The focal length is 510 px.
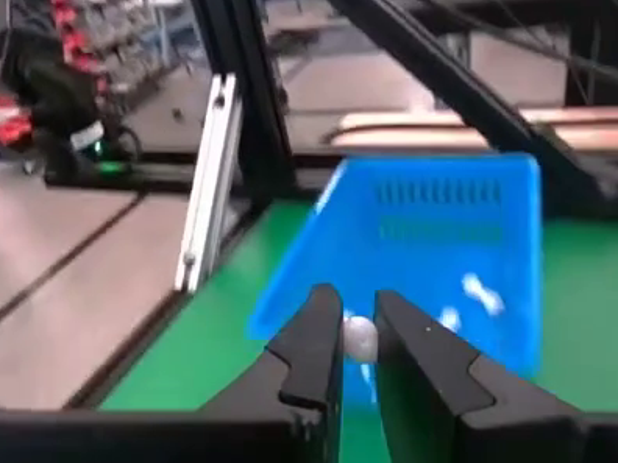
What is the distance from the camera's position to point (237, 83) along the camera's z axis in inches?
14.24

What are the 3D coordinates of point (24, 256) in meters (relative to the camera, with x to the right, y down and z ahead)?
(-1.016, 0.088, 1.812)

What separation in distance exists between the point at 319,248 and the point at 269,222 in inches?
5.44

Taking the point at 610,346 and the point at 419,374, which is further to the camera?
the point at 610,346

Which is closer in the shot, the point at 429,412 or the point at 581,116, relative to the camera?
the point at 429,412

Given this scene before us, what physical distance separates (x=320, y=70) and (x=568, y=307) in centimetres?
245.8

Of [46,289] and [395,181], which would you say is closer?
[395,181]

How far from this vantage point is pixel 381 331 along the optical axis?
0.097 m

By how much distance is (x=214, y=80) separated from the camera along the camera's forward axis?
36.7 centimetres

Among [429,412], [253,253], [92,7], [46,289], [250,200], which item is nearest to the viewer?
[429,412]

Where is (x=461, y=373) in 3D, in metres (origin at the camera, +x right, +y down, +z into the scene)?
(0.021, 0.019, 0.069)

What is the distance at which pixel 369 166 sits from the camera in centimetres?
30.8

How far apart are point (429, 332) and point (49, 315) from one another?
1613 mm

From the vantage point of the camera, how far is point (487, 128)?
0.293 m

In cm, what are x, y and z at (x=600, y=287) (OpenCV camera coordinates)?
(15.6, 3.0, 27.0)

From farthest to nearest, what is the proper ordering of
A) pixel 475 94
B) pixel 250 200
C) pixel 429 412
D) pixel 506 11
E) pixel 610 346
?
1. pixel 506 11
2. pixel 250 200
3. pixel 475 94
4. pixel 610 346
5. pixel 429 412

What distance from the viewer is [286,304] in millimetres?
233

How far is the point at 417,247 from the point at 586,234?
10.3 centimetres

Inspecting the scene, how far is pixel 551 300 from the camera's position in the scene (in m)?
0.269

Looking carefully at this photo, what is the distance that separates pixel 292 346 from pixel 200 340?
0.237 metres

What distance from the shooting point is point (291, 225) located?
38.7 cm

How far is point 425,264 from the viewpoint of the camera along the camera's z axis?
1.009ft

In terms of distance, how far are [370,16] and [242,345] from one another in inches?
7.85
